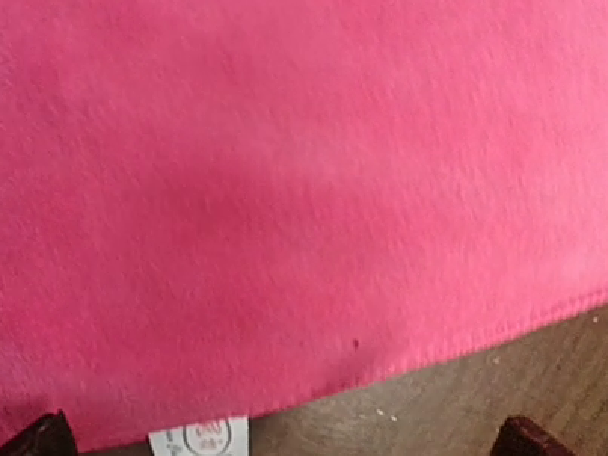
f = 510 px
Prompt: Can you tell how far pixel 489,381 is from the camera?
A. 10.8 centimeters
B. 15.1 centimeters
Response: B. 15.1 centimeters

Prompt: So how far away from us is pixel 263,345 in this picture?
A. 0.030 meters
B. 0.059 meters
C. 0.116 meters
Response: C. 0.116 meters

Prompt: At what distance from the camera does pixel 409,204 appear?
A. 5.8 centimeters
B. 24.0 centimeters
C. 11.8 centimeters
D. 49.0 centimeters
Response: C. 11.8 centimeters

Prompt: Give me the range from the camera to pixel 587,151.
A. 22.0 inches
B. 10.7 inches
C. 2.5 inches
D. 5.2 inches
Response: D. 5.2 inches

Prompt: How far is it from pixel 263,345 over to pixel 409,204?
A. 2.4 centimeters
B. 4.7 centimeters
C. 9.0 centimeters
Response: B. 4.7 centimeters

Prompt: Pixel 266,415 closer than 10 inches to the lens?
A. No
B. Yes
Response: B. Yes

